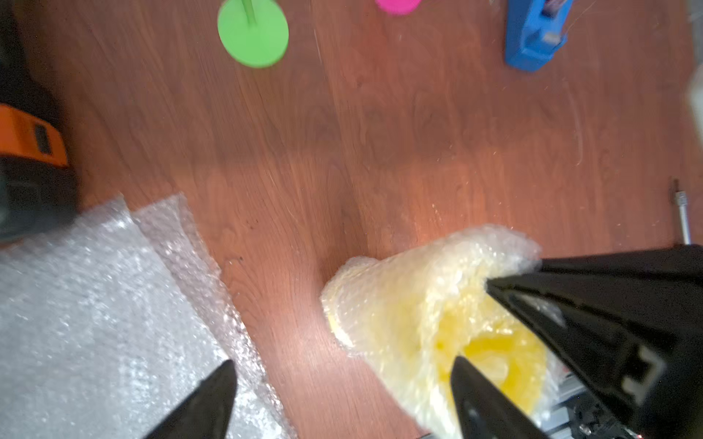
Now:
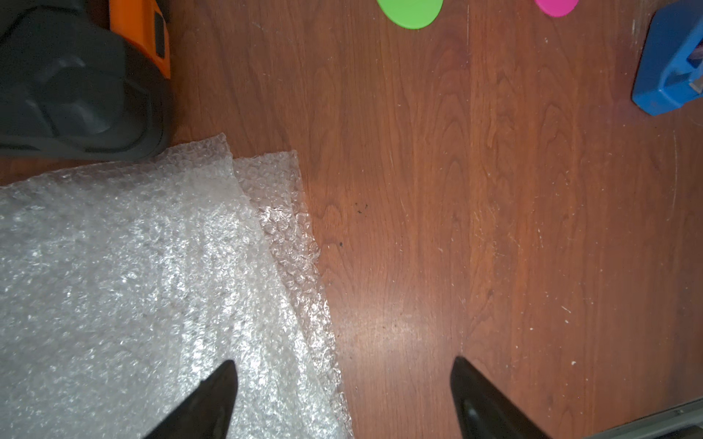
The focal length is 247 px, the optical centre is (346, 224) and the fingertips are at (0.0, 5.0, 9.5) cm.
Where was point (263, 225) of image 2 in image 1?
[167, 257]
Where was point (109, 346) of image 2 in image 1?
[63, 374]
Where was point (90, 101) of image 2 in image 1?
out of view
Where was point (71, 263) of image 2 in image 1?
[22, 317]
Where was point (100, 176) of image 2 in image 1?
[27, 248]
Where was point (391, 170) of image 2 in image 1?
[273, 187]
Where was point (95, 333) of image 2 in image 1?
[51, 366]
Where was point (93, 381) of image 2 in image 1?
[56, 402]
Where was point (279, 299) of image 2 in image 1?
[187, 314]
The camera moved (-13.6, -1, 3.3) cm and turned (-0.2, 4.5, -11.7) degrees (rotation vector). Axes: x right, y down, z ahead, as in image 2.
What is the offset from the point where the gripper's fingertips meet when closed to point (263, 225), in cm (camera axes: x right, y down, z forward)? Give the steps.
In image 1: (167, 257)
Lens distortion: small
Without the rotation = (167, 257) rotated by (0.2, -4.5, 11.7) degrees = (133, 217)
Disparity in x = 133 - 263 = -130 px
Pixels from centre = 133 - 346 = -213 px
Depth = (focal length * move right - pixels from centre * move ahead) / disparity = (247 * (-13.6) - (-213) * 3.3) / (-130) = (-3359.2 - (-702.9)) / (-130) = -2656.3 / (-130) = 20.4 cm
Right of the camera = (x - centre x) * depth / focal length = (263 - 346) * 20.4 / 247 = -6.9 cm
Down from the camera = (y - centre y) * depth / focal length = (225 - 224) * 20.4 / 247 = 0.1 cm
Offset = (right, down, depth) - fingertips = (-6.9, 0.1, 20.4) - (0.0, 5.0, 9.5) = (-6.9, -4.9, 10.9) cm
Between the fingers? no
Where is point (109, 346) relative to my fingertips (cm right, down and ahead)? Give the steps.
In image 1: (63, 374)
Lens distortion: small
Without the rotation = (63, 374) rotated by (0.2, -4.5, 11.7) degrees = (-14, 320)
Disparity in x = -14 - 109 = -123 px
Pixels from centre = -14 - 346 = -360 px
Depth = (focal length * move right - pixels from centre * move ahead) / disparity = (247 * (-13.6) - (-360) * 3.3) / (-123) = (-3359.2 - (-1188)) / (-123) = -2171.2 / (-123) = 17.7 cm
Right of the camera ~ -17.1 cm
Down from the camera ~ 8.2 cm
Offset = (right, down, depth) - fingertips = (-17.1, 8.2, 17.7) - (0.0, 5.0, 9.5) = (-17.1, 3.2, 8.2) cm
Between the fingers? no
